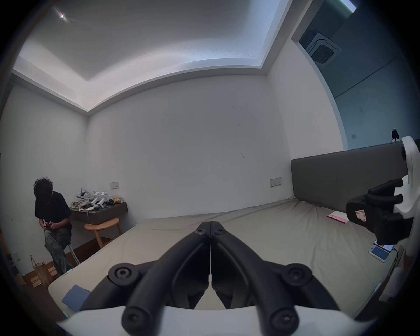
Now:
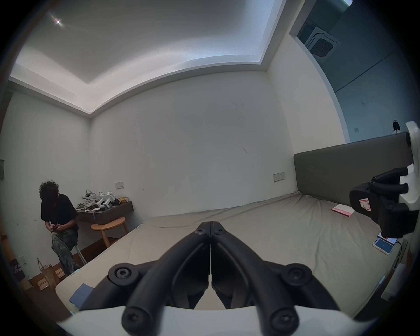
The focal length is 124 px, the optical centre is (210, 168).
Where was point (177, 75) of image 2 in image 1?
[177, 76]
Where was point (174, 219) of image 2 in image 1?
[169, 222]
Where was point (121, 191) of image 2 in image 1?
[116, 191]
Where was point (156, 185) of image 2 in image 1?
[151, 186]
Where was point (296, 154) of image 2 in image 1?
[293, 159]
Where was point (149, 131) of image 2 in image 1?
[146, 131]
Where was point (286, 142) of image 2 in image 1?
[284, 147]
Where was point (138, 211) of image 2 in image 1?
[132, 213]
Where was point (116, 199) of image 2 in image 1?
[110, 200]
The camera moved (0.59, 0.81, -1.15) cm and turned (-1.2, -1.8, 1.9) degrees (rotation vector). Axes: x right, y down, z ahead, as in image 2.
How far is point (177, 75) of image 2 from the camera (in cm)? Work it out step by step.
Same point in image 1: (177, 76)
Lens distortion: too large to triangulate
Depth ~ 138.1 cm
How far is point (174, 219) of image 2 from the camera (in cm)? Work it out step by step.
Same point in image 1: (169, 222)
Lens distortion: too large to triangulate
Depth ~ 130.0 cm
